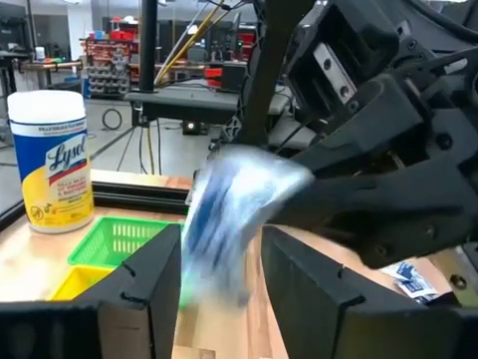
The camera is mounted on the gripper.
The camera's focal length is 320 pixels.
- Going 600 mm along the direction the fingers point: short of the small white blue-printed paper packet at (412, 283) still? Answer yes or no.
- No
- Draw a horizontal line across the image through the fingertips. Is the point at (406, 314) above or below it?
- Below
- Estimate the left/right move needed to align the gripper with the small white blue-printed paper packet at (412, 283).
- Right 278 mm
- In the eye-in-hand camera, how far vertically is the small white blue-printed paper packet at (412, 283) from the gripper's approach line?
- Down 215 mm
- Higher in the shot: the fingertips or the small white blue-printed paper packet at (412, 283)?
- The fingertips
